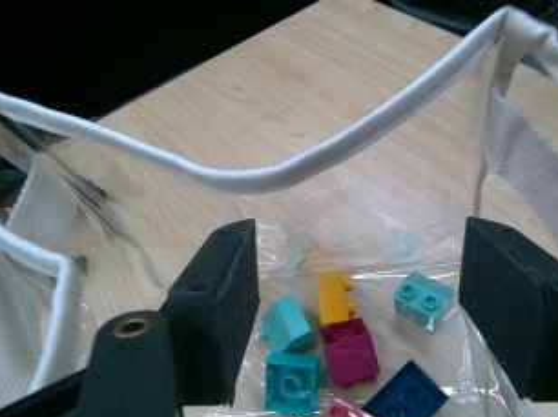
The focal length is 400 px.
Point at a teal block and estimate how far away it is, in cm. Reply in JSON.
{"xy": [287, 332], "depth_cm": 26.0}
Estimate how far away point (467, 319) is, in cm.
28.3
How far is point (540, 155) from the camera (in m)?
0.15
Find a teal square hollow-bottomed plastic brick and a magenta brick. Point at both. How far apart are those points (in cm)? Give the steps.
Teal square hollow-bottomed plastic brick: at (423, 295), depth ≈ 26.6 cm
Magenta brick: at (349, 346), depth ≈ 25.3 cm
Offset across the image ≈ 5.9 cm
Depth offset = 26.6 − 25.3 = 1.3 cm
Straight-line distance = √(offset across the image² + depth offset²) = √(5.9² + 1.3²) = 6.0 cm
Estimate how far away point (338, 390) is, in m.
0.26
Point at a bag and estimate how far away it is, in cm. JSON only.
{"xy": [123, 226], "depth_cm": 36.9}
